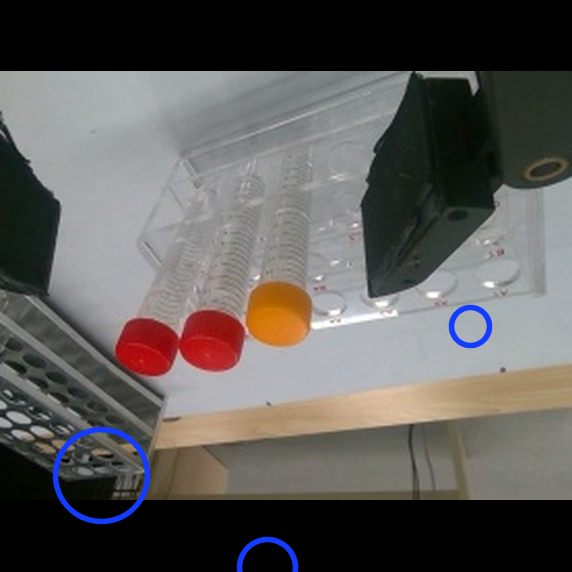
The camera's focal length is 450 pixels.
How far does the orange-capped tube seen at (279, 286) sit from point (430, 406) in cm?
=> 34.4
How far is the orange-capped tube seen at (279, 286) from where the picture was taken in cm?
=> 14.2
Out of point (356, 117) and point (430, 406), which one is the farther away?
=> point (430, 406)
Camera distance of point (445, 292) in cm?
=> 19.9
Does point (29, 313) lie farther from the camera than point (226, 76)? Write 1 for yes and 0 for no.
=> 1
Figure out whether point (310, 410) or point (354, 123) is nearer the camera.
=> point (354, 123)
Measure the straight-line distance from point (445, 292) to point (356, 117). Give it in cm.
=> 9.2
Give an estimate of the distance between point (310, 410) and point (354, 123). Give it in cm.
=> 32.7
